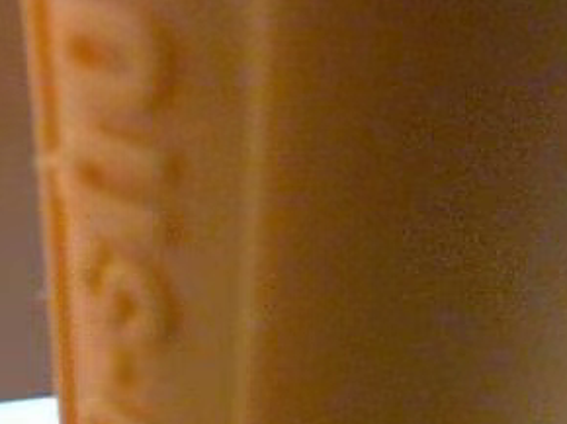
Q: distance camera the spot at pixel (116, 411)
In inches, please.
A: Somewhere near 2.4 in.
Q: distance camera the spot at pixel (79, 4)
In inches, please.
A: Somewhere near 2.1 in.
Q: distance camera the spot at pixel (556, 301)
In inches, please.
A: Somewhere near 2.1 in.
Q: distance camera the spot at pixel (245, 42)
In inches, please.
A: Somewhere near 1.9 in.
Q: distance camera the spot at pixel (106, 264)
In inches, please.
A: Somewhere near 2.3 in.
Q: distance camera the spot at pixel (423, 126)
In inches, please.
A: Somewhere near 1.9 in.
